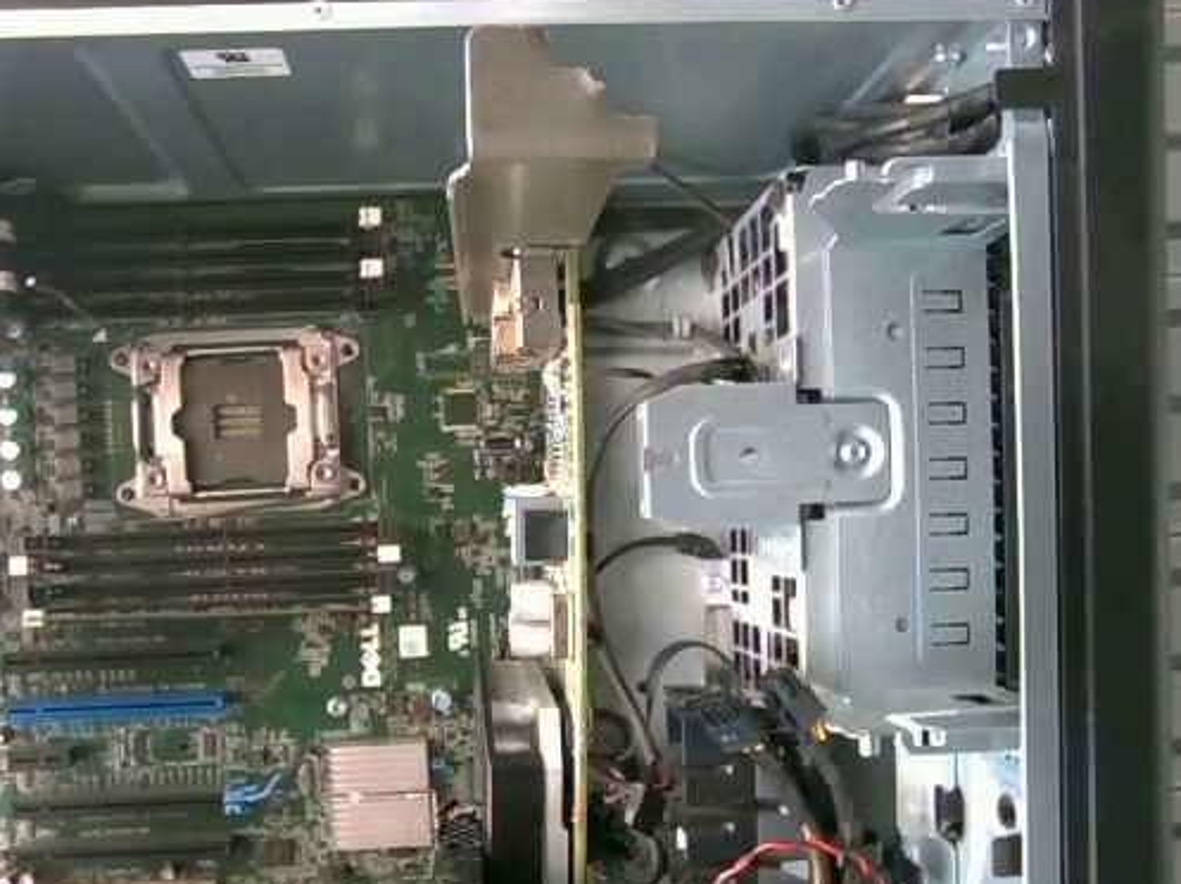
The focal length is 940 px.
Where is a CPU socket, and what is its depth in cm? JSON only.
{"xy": [236, 407], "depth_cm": 38.5}
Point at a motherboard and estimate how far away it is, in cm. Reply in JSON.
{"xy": [224, 502], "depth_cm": 38.6}
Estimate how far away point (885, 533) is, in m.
0.318
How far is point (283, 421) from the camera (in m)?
0.386
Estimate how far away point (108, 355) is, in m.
0.385
